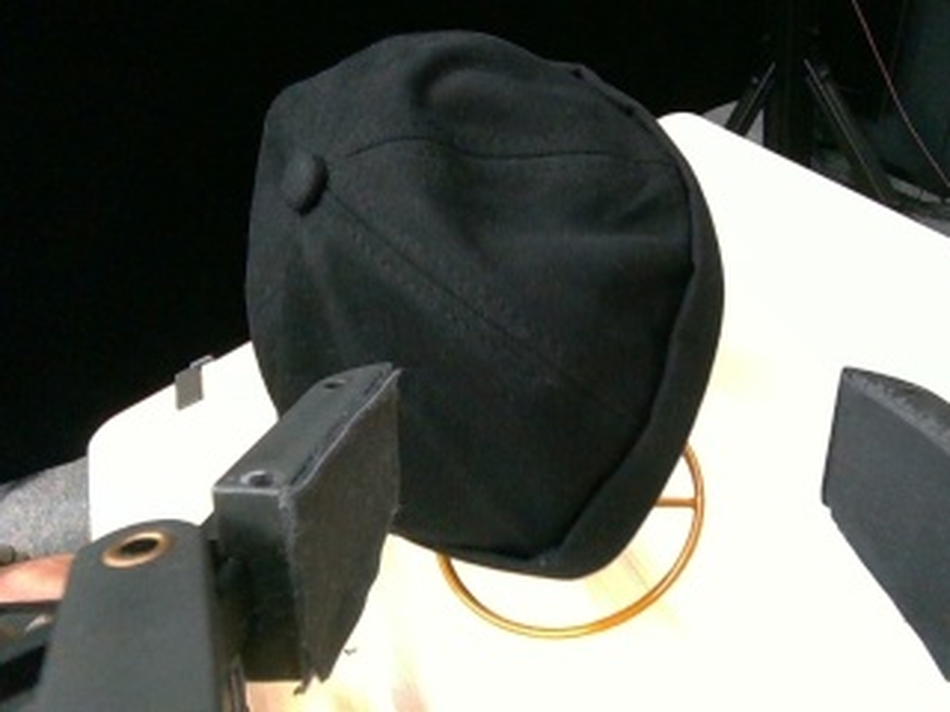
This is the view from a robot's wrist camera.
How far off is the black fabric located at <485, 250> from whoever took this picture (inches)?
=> 6.7
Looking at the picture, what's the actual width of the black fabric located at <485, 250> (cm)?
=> 15.1
